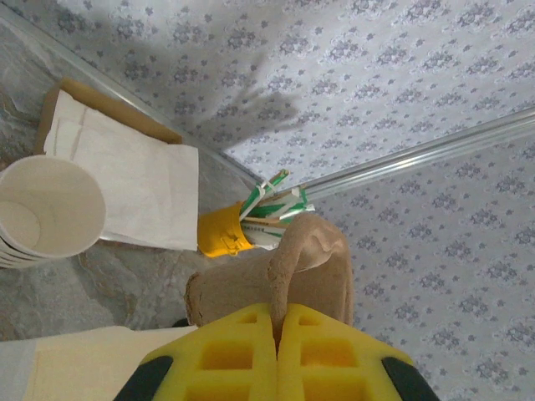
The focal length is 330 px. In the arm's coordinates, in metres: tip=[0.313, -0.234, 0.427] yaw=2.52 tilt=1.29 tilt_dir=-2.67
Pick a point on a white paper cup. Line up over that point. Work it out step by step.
White paper cup: at (53, 208)
Going straight down, the gripper lands at: (29, 357)
Gap right in the image ≈ 0.036 m
Gap up in the image ≈ 0.154 m
Image right, in the arm's axes = (cos(yaw), sin(yaw)) = (cos(2.52), sin(2.52)) = (-0.813, 0.582)
Image up, in the arm's axes = (-sin(yaw), cos(yaw)) = (-0.582, -0.813)
Move = gap right · image right + gap up · image up = 0.036 · (-0.813, 0.582) + 0.154 · (-0.582, -0.813) = (-0.119, -0.104) m
Goal = tip + move = (0.313, -0.234) + (-0.119, -0.104) = (0.194, -0.338) m
Length of the move = √((-0.119)² + (-0.104)²) = 0.158 m
Lined up already (within 0.02 m)? 0.158 ≥ 0.02, so no
